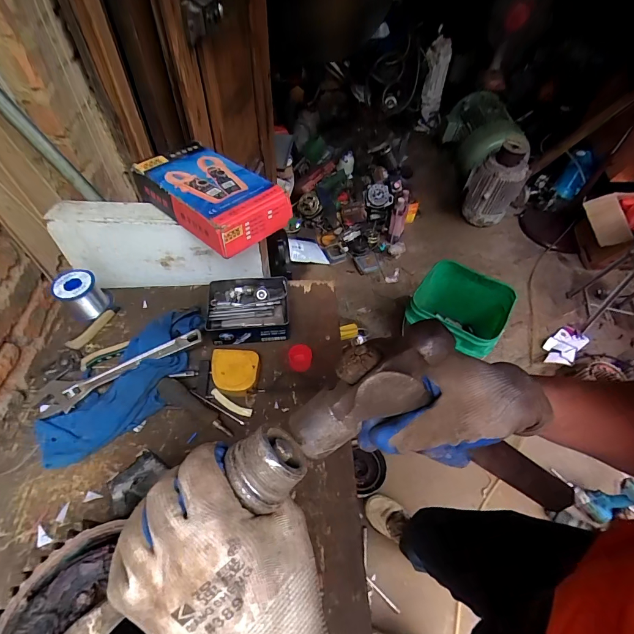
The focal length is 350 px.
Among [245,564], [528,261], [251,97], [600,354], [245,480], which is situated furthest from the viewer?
[528,261]

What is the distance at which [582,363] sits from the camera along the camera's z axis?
1.140 m

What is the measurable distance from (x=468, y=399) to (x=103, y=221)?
1.866 feet

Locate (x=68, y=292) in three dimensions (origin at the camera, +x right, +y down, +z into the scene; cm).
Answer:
(-36.9, -3.7, 52.3)

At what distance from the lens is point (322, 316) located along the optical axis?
60.7 cm

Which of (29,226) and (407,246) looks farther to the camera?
(407,246)

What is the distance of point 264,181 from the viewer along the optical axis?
536mm

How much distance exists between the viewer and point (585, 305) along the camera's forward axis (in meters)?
1.200

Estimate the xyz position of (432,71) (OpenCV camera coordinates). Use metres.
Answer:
(0.394, -0.838, 1.202)

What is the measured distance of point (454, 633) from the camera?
0.916 metres

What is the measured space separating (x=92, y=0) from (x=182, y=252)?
0.367 metres

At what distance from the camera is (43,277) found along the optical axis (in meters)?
0.703

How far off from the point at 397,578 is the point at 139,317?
39.27 inches

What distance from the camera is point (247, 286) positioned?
581 mm

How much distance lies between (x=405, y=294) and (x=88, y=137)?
1.102m

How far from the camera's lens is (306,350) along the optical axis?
21.21 inches

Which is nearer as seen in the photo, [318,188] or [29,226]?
[29,226]

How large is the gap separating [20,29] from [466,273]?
1.080 metres

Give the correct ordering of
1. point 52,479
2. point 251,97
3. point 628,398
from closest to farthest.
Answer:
1. point 628,398
2. point 52,479
3. point 251,97

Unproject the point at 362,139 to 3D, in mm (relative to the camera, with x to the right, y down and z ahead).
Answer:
(163, -634, 1259)

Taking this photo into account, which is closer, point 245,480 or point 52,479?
point 245,480

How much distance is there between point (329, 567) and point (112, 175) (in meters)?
0.699

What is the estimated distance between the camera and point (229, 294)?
22.80 inches
